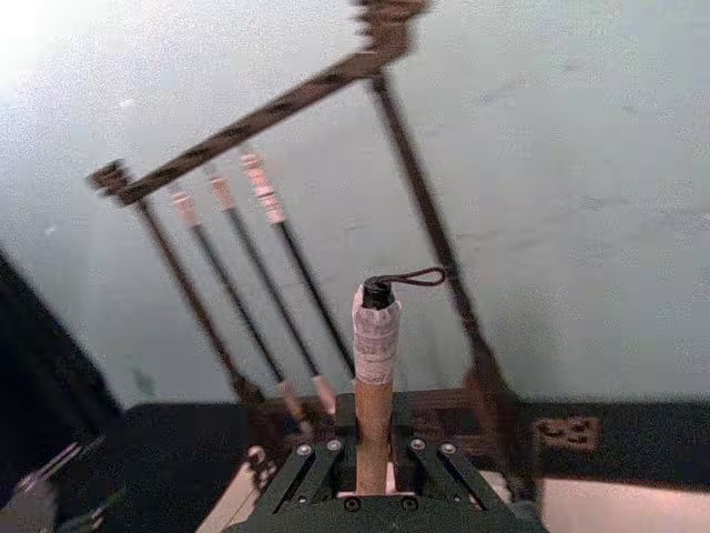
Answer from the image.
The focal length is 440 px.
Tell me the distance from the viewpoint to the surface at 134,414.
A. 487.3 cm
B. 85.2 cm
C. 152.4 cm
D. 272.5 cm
B
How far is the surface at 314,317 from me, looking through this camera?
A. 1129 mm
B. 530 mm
B
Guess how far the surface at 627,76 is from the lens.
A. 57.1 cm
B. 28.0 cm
B
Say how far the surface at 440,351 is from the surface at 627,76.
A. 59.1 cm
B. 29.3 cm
B
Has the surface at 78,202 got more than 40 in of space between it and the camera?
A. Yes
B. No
B
